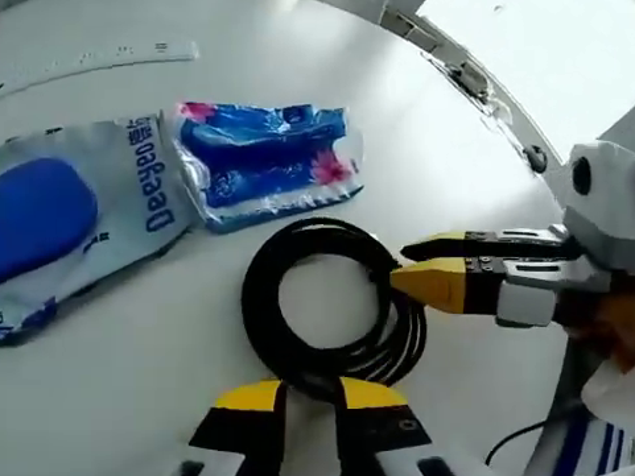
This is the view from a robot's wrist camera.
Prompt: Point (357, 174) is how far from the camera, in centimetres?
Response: Around 22.6 cm.

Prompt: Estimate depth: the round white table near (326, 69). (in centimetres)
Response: The camera is 34.3 cm from the round white table near (326, 69).

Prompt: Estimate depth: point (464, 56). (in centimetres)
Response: 160.4 cm or so.

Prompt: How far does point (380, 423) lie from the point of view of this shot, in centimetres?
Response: That's 7.1 cm.

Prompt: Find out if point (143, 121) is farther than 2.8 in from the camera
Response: Yes.

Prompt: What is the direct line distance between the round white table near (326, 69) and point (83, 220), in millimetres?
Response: It comes to 354 mm.

